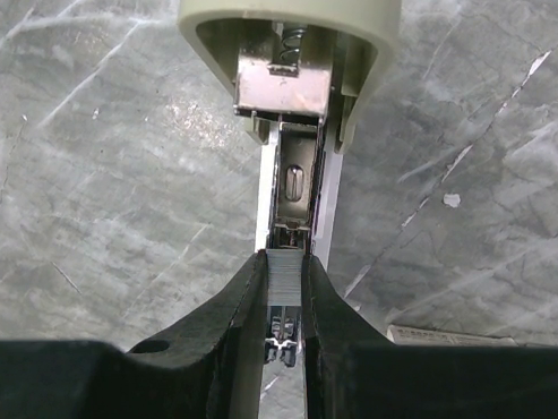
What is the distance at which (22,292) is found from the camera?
0.210 meters

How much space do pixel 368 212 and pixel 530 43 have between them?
83 millimetres

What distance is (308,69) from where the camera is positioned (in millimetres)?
100

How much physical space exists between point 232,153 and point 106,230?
0.216ft

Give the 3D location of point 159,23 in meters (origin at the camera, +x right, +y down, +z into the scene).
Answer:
(-0.043, -0.067, 0.161)

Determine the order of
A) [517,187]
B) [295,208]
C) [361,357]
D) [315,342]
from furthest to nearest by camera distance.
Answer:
[517,187], [295,208], [315,342], [361,357]

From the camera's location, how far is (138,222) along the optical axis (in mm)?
190

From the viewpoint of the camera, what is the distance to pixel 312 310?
9.3cm

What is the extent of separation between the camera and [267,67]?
3.84 inches

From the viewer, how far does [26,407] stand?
3.2 centimetres

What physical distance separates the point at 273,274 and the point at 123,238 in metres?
0.079

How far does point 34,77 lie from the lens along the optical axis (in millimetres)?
173

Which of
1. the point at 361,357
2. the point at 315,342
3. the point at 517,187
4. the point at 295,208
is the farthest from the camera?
the point at 517,187

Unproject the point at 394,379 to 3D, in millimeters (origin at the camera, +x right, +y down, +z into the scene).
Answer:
(8, 12, 32)

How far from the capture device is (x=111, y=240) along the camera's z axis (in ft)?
0.639

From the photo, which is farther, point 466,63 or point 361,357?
point 466,63

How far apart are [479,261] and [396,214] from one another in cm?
4.0

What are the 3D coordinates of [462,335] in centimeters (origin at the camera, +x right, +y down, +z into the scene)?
(8.0, 5.5, 19.1)

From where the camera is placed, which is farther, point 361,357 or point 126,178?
point 126,178

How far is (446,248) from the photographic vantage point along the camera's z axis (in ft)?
0.586

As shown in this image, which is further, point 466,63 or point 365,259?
point 365,259

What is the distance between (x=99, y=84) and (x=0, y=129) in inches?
1.86

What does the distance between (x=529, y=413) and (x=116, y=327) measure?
0.681ft
